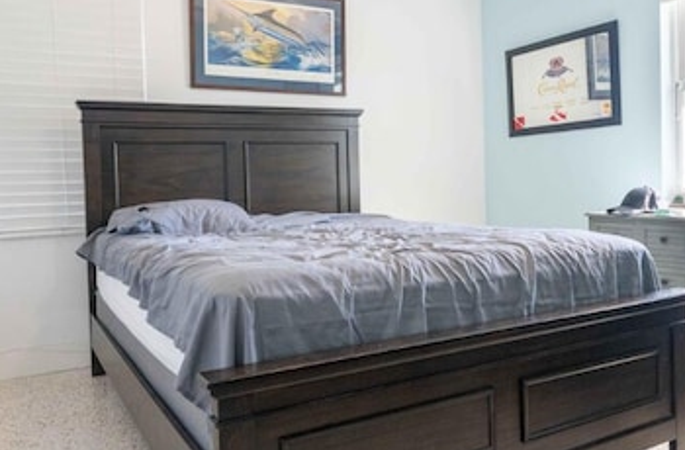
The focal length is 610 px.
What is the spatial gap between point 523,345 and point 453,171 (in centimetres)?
287

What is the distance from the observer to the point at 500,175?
451cm

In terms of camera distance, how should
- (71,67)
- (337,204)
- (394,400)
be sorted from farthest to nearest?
(337,204) → (71,67) → (394,400)

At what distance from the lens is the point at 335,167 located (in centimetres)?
382

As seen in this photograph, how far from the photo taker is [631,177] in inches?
140

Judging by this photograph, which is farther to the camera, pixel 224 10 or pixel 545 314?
pixel 224 10

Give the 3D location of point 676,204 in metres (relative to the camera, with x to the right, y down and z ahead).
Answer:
(1.72, -0.11, 3.14)

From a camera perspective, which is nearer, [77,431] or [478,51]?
[77,431]

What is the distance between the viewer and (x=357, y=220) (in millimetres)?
3265

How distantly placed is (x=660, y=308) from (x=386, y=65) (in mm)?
2691

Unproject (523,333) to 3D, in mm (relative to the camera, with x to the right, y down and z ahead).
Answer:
(506, 300, 1719)

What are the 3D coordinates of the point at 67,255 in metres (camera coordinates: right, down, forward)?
(-1.50, 0.16, 3.31)

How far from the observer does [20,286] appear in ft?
10.5

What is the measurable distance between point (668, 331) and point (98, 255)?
2.32 meters

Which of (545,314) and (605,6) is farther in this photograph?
(605,6)

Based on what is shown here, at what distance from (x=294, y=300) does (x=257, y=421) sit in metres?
0.28

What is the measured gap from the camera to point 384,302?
1.58 metres

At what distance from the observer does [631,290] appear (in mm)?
2061

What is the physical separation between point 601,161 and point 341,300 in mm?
2783

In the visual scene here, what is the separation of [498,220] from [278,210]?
180 cm

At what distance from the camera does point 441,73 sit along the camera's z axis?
14.4 ft

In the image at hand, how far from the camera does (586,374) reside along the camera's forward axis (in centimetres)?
187

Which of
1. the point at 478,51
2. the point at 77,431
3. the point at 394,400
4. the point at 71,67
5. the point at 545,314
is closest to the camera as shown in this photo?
the point at 394,400
